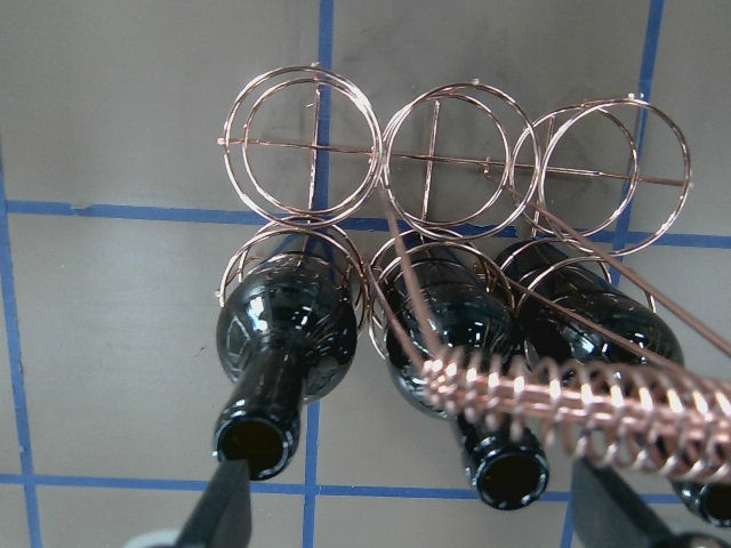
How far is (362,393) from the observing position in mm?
446

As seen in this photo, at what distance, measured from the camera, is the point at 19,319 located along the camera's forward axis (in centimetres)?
42.1

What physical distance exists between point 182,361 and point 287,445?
29.4 cm

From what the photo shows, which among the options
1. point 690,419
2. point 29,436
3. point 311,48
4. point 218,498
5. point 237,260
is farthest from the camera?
point 29,436

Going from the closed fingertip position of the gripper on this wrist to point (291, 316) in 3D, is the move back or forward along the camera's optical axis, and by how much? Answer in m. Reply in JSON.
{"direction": "forward", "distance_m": 0.084}

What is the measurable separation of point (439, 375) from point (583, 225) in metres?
0.352

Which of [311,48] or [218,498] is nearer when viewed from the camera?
[218,498]

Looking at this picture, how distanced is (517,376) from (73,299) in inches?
16.29

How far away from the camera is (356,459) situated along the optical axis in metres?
0.461

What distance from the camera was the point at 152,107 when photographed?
0.386m

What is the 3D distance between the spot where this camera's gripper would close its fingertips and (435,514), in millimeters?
359

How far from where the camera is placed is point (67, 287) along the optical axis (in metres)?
0.416

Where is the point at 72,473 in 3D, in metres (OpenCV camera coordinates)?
(-0.260, 0.176, 0.456)

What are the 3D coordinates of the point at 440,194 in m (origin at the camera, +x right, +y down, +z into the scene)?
(0.053, -0.059, 0.407)

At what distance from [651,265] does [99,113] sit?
44.1cm

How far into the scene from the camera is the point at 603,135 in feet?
1.315

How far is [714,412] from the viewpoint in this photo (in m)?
0.101

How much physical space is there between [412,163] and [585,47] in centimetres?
15.0

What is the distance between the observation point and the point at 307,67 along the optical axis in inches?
14.67

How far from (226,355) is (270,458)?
0.093 m

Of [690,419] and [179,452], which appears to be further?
[179,452]

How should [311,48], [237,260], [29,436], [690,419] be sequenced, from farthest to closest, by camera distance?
[29,436] > [237,260] > [311,48] > [690,419]

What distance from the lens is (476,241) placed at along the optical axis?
41.6 centimetres

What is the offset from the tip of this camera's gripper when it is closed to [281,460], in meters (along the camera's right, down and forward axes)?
(-0.040, 0.002, 0.012)

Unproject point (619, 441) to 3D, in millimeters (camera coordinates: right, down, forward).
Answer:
(47, 32, 100)

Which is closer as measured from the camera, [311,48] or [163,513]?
[311,48]

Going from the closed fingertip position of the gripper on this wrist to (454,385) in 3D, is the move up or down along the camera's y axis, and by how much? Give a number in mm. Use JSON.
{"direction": "up", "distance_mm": 38}
